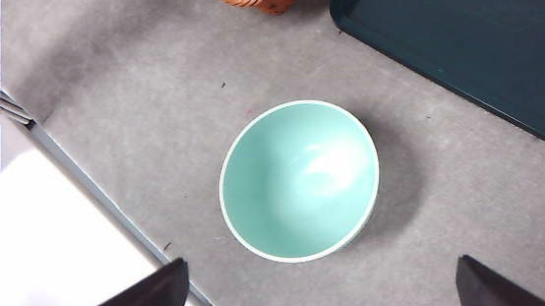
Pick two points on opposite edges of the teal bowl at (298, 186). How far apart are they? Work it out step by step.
Real span ≈ 11.9 cm
Edge pixels: (299, 101), (299, 261)
Span in the image = 261 − 101 = 160 px
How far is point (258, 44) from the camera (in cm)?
42.7
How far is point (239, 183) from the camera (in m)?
0.338
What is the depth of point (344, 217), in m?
0.337
